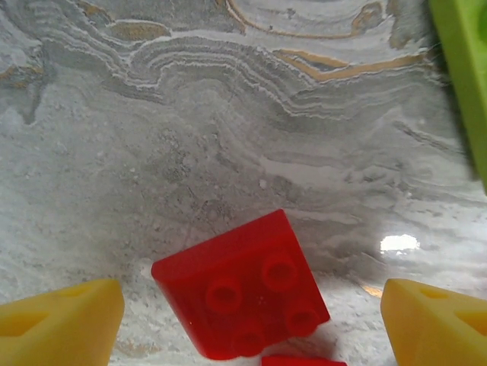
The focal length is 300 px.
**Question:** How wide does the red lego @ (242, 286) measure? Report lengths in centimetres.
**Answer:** Around 4.2cm.

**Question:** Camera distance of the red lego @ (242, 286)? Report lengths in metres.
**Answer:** Around 0.084m.

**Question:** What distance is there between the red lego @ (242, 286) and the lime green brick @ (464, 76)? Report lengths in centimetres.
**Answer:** Around 8.5cm.

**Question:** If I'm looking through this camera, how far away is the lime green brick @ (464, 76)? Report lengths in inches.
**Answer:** Around 3.2in.

